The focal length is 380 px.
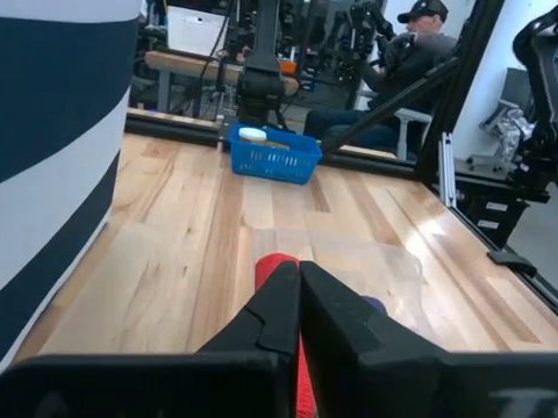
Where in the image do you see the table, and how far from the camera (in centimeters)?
(207, 279), 36.4 centimeters

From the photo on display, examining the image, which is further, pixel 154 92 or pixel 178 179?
pixel 154 92

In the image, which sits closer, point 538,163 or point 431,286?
point 431,286

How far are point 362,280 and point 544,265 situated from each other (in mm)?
2930

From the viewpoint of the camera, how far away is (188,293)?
341 mm

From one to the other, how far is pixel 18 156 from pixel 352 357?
6.45 inches

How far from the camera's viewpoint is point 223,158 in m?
0.687

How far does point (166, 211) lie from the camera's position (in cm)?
46.6

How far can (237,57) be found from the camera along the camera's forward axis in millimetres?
2114

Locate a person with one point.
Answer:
(416,48)

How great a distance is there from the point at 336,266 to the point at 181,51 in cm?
197.2

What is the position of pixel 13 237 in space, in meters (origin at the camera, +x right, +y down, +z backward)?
(-0.130, 0.014, -0.178)

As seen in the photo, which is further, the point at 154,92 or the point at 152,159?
the point at 154,92

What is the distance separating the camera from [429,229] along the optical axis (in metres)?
0.580

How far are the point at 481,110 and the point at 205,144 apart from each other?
5.113m

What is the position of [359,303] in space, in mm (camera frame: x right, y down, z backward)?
(16, 19, -77)

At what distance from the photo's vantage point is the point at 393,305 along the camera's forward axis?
1.269 ft

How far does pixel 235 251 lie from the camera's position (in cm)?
41.9

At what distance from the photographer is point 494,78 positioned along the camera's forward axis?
4.756 meters
